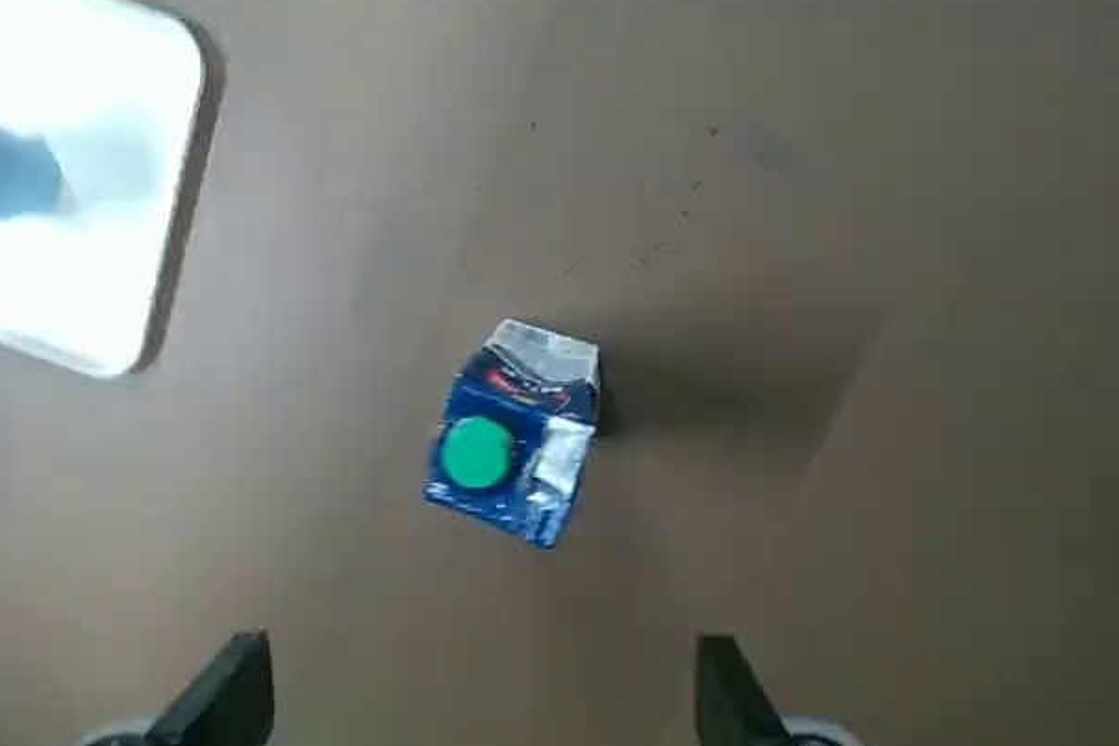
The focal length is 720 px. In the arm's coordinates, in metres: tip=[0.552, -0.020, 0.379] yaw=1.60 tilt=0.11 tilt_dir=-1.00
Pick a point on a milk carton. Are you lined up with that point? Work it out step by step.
Milk carton: at (510, 435)
Going straight down, the gripper lands at: (548, 440)
Offset right in the picture ≈ -0.018 m
Offset up in the picture ≈ 0.001 m
Picture right, in the arm's axes = (cos(yaw), sin(yaw)) = (cos(1.60), sin(1.60)) = (-0.029, 1.000)
Picture up, in the arm's axes = (-sin(yaw), cos(yaw)) = (-1.000, -0.029)
Move = offset right · picture right + offset up · picture up = -0.018 · (-0.029, 1.000) + 0.001 · (-1.000, -0.029) = (0.000, -0.018) m
New position = tip + move = (0.552, -0.020) + (0.000, -0.018) = (0.552, -0.038) m
Length of the move = √(0.000² + (-0.018)²) = 0.018 m
Lined up (within 0.02 m)? 0.018 < 0.02, so yes
